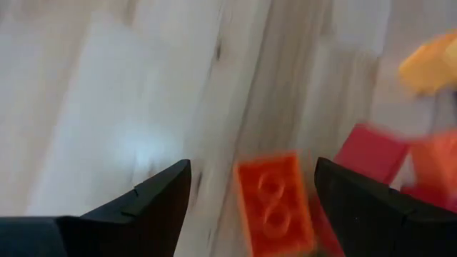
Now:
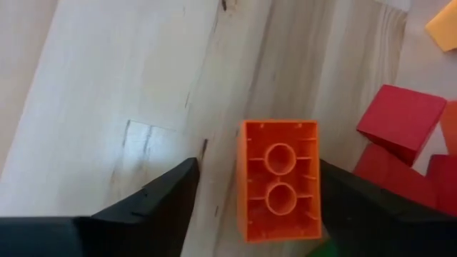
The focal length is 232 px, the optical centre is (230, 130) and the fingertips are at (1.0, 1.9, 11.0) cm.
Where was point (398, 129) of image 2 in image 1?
[368, 164]
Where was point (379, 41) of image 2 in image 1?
[355, 82]
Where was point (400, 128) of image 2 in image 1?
[370, 164]
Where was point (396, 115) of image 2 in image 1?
[367, 151]
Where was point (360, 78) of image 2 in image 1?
[338, 114]
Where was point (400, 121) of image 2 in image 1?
[370, 157]
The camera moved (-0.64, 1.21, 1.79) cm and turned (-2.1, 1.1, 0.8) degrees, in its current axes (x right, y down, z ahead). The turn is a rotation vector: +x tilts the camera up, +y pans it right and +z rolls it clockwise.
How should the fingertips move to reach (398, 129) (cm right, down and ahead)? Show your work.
In image 1: (368, 164)
Lens distortion: small
Without the rotation = (368, 164) rotated by (2.1, -1.1, -0.8) degrees = (362, 153)
Shift in x = 362 - 398 = -36 px
Pixels from centre = 362 - 230 = 132 px
Depth = (focal length × move right - pixels from centre × move ahead) / shift = (232 × (-0.64) - 132 × 1.79) / (-36) = (-148.48 - 236.28) / (-36) = -384.76 / (-36) = 10.7 cm
Right of the camera = (x - centre x) × depth / focal length = (398 - 230) × 10.7 / 232 = 7.7 cm
Down from the camera = (y - centre y) × depth / focal length = (129 - 130) × 10.7 / 232 = 0.0 cm
From the fingertips = (right, down, depth) - fingertips = (7.7, 0.0, 10.7) - (1.0, 1.9, 11.0) = (6.7, -1.9, -0.3) cm
Between the fingers? no
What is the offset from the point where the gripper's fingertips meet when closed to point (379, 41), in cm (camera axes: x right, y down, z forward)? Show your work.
In image 1: (355, 82)
Lens distortion: small
Without the rotation = (355, 82) rotated by (2.1, -1.1, -0.8) degrees = (350, 72)
Shift in y = 72 - 41 = 31 px
Pixels from centre = 72 - 130 = -58 px
Depth = (focal length × move down - pixels from centre × move ahead) / shift = (232 × 1.21 - (-58) × 1.79) / 31 = (280.72 - (-103.82)) / 31 = 384.54 / 31 = 12.4 cm
Right of the camera ≈ 8.1 cm
Down from the camera ≈ -4.9 cm
From the fingertips = (right, down, depth) - fingertips = (8.1, -4.9, 12.4) - (1.0, 1.9, 11.0) = (7.1, -6.8, 1.4) cm
Between the fingers? no
